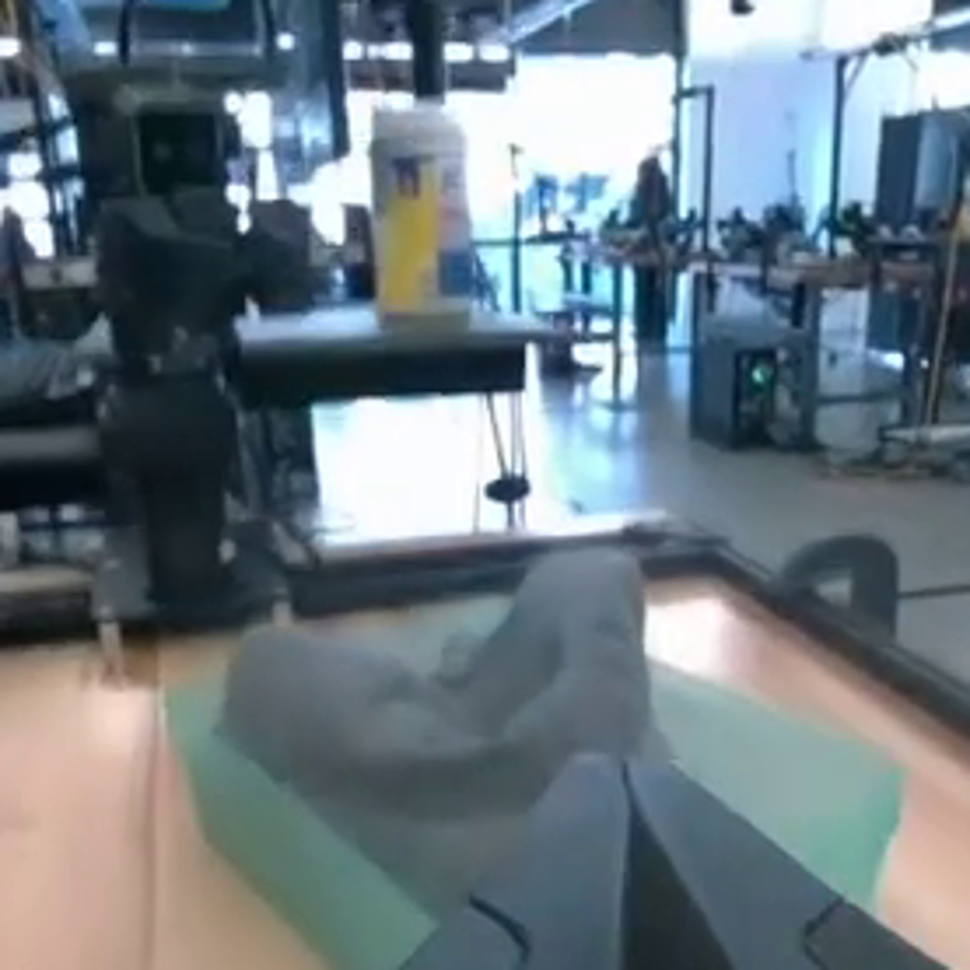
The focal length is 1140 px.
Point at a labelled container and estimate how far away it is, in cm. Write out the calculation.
Position in the image: (421, 201)
Edges: (372, 214), (466, 210)
Apparent size = √((466 - 372)² + (214 - 210)²) = 94 px
True size ≈ 10.3 cm
Distance = focal length × true size / apparent size = 1140 × 10.3 / 94 = 124.9 cm
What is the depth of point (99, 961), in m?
0.412
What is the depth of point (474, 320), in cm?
116.3
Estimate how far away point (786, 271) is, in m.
4.575
